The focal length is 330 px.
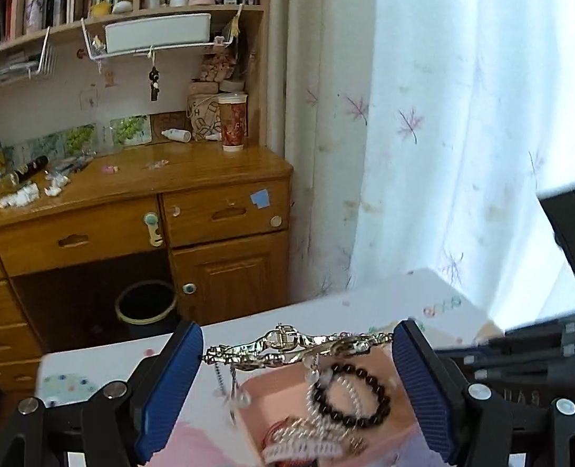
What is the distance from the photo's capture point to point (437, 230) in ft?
1.783

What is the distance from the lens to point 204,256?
2.785 feet

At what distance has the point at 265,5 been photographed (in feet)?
2.613

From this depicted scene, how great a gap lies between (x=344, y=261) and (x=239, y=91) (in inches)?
29.29

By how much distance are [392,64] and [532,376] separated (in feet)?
1.594

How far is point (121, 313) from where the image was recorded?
3.333 ft

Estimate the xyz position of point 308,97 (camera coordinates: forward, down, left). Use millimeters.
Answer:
(755, -337, -50)

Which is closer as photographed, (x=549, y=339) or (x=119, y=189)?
(x=549, y=339)

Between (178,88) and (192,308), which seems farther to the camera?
(178,88)

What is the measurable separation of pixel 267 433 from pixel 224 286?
650 millimetres

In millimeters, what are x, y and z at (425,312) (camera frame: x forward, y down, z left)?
(460, 121, -213)

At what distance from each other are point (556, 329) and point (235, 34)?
95.3 cm

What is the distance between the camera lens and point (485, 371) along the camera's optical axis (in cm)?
12.8

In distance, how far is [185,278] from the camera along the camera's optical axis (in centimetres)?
85.5

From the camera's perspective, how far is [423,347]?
0.088 metres

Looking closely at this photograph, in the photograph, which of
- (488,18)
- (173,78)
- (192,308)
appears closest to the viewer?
(488,18)

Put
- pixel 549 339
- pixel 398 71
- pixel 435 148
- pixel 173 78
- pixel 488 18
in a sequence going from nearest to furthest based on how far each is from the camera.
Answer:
pixel 549 339
pixel 488 18
pixel 398 71
pixel 435 148
pixel 173 78

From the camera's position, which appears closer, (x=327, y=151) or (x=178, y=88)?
(x=327, y=151)

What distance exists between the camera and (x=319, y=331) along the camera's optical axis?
43.1cm

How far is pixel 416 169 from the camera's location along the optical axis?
1.737 feet

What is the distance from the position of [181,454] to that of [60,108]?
1213 mm

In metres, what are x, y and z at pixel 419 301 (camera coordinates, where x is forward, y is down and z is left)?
(0.483, 0.109, -0.211)

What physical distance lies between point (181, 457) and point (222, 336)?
18.2 cm
